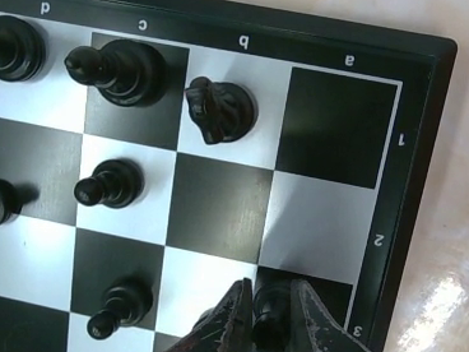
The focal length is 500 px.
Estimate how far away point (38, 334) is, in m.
0.180
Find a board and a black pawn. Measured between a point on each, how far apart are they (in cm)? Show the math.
Board: pixel (312, 199), depth ≈ 15.7 cm
Black pawn: pixel (114, 185), depth ≈ 15.1 cm
Offset across the image ≈ 6.1 cm
Depth offset = 15.7 - 15.1 = 0.6 cm
Distance = √(offset across the image² + depth offset²) = √(6.1² + 0.6²) = 6.1 cm
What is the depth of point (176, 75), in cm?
15.3
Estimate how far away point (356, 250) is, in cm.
15.9
